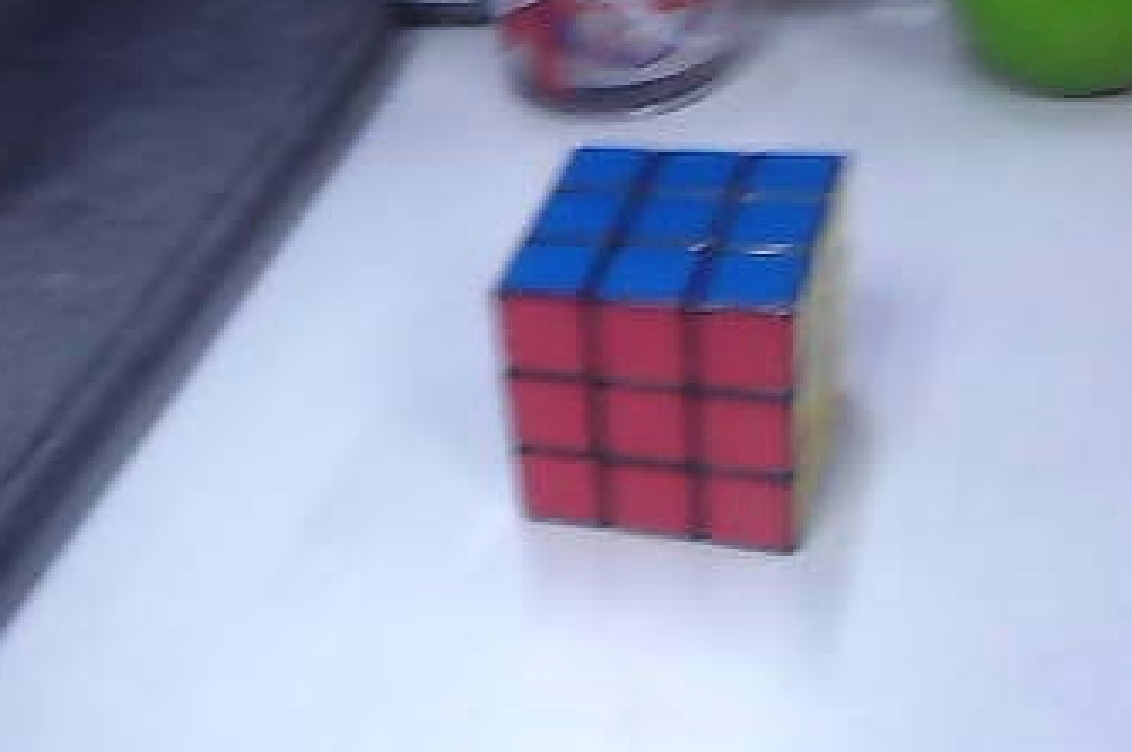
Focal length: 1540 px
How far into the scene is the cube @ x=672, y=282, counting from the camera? Roughly 27.8 cm.
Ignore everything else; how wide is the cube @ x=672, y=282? Roughly 6.5 cm.
